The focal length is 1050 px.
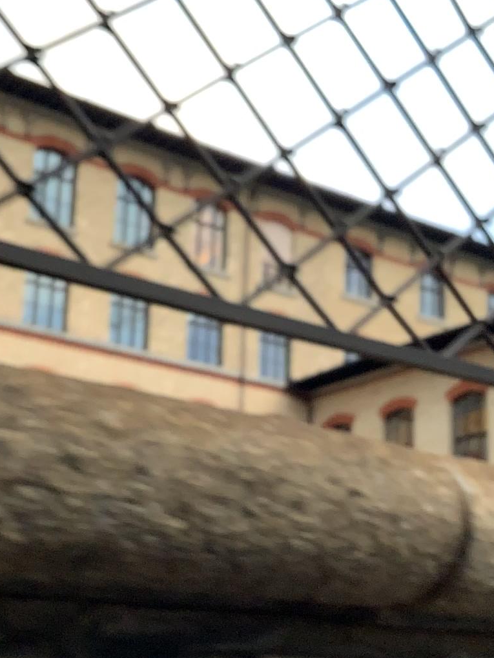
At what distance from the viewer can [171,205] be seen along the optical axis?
4.24 feet

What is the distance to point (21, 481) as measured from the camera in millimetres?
882

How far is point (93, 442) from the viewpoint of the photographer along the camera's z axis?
927mm

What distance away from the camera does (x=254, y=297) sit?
4.37ft

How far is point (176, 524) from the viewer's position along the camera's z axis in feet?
3.17

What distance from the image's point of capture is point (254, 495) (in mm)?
1013

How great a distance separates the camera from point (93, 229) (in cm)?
122

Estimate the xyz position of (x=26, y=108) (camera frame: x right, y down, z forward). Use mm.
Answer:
(-252, -250, 1207)

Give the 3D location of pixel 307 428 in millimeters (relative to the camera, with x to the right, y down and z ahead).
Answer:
(64, 106, 1117)

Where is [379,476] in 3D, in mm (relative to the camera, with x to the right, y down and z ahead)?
(142, 158, 1120)

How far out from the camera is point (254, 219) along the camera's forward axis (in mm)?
1358

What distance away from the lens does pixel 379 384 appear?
145 cm

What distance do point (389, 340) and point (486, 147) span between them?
437 millimetres
